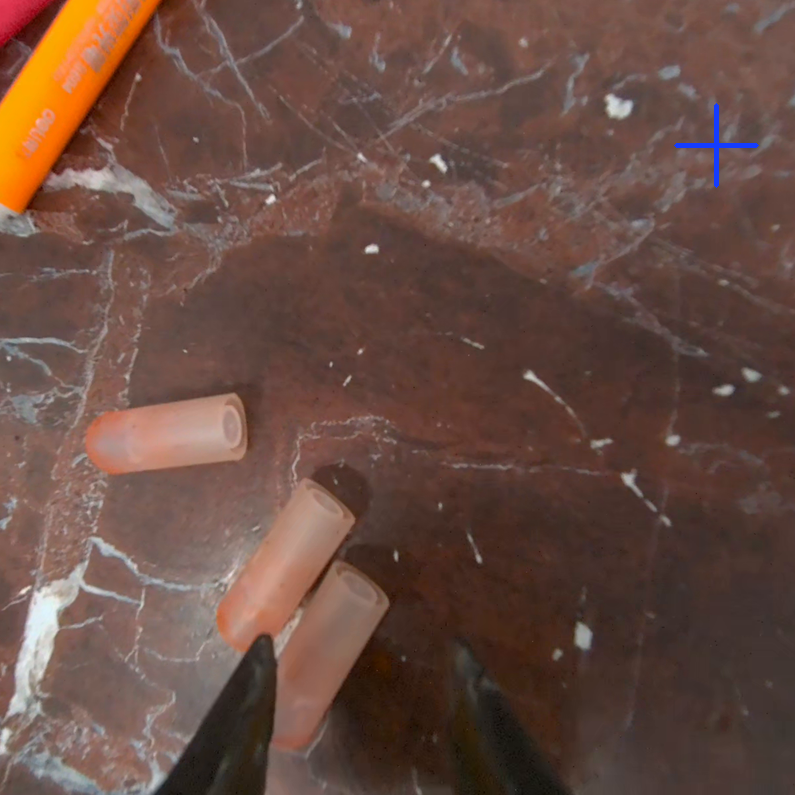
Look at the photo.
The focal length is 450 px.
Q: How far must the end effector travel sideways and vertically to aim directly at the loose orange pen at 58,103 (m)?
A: left 0.079 and up 0.101
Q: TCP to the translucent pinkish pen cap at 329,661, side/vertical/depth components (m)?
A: left 0.004, down 0.007 and forward 0.004
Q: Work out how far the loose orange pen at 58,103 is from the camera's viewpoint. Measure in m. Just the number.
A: 0.122
